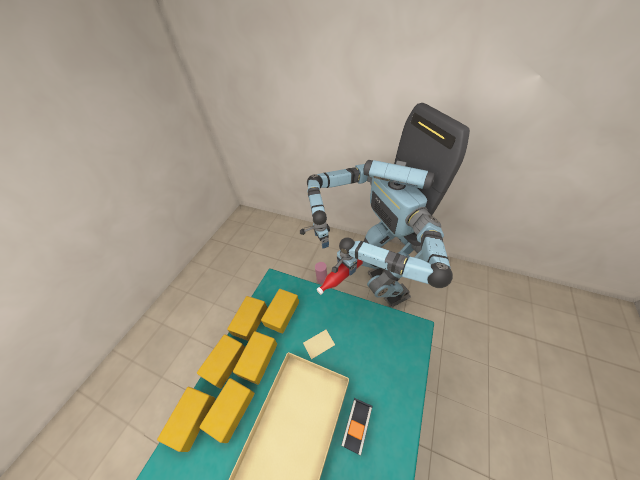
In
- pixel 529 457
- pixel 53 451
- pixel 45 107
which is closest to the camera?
pixel 45 107

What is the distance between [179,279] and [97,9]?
7.056 ft

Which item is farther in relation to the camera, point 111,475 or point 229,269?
point 229,269

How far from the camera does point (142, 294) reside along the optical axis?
7.750 feet

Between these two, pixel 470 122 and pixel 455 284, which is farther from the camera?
pixel 455 284

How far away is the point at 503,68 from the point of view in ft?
4.634

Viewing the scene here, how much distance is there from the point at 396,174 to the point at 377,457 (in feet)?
4.297

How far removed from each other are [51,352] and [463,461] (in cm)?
290.1

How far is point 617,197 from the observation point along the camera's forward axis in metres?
1.656

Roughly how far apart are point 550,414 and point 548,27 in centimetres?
233.7

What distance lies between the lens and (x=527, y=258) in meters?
2.268

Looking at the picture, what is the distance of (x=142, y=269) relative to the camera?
2.298 meters

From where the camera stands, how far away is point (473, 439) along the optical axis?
1670mm

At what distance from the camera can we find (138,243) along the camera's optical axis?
220.1 centimetres

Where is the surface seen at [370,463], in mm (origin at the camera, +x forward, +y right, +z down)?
(1071, 214, 948)

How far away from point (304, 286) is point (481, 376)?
60.04 inches

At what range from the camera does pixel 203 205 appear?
2.787m

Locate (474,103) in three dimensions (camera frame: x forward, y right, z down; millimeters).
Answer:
(1581, 968, -855)

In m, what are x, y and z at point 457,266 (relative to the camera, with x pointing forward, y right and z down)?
(2.533, 1.381, 0.266)

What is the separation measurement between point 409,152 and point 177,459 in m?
1.909

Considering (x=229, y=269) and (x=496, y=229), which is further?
(x=229, y=269)

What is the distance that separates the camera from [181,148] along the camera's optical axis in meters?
2.359

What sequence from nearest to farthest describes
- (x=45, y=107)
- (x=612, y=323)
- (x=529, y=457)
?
(x=45, y=107) → (x=529, y=457) → (x=612, y=323)
